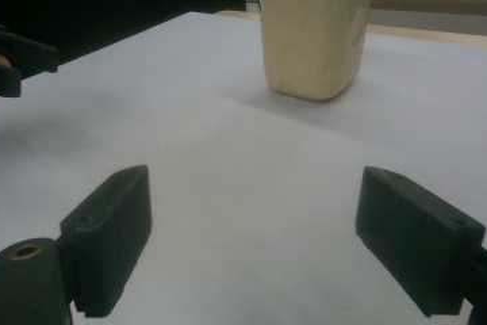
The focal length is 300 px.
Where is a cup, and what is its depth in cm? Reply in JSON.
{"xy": [314, 30], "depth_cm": 24.8}
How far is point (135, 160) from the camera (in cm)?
27.0
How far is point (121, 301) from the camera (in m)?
0.171
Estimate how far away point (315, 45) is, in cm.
25.5
